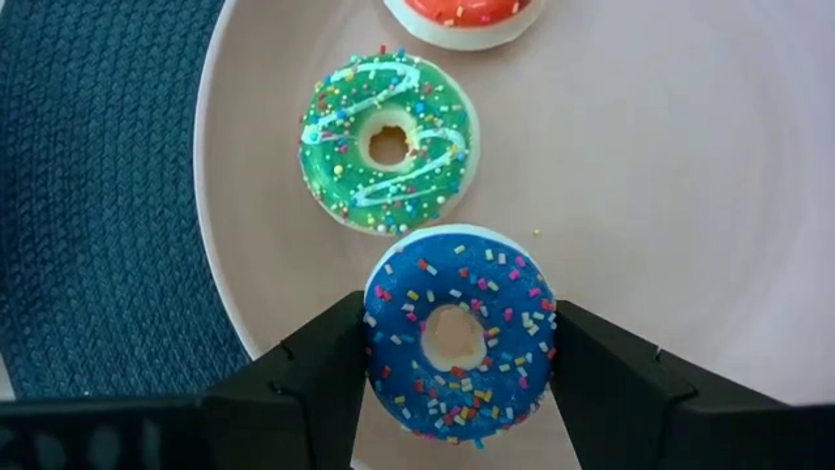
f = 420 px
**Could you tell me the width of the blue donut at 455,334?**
0.039 m

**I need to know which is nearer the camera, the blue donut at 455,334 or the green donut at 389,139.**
the blue donut

